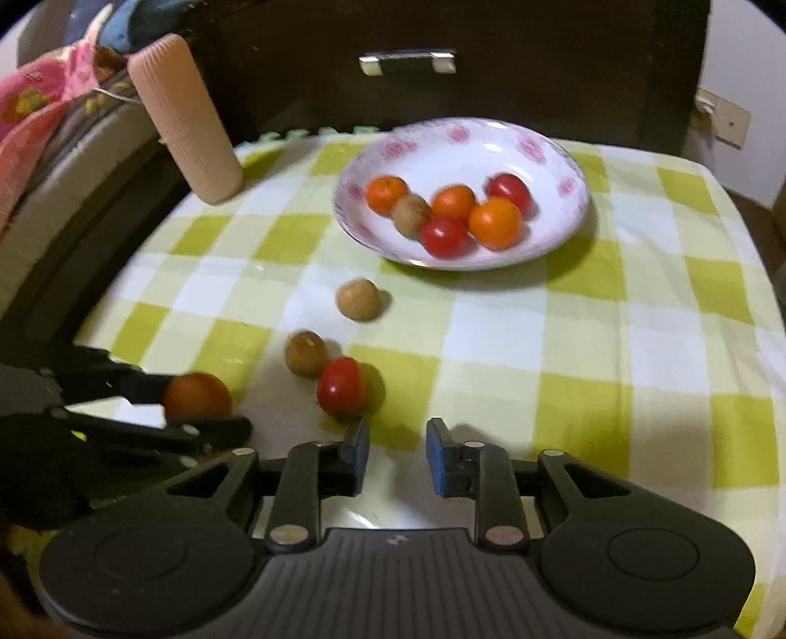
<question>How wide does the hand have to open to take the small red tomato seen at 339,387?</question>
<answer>2.4 centimeters</answer>
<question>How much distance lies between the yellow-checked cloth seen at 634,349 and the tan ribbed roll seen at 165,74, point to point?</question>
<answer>40.3 centimeters</answer>
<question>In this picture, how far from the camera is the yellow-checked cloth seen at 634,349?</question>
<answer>18.2 centimeters</answer>
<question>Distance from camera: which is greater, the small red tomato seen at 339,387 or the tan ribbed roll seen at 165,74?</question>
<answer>the tan ribbed roll</answer>
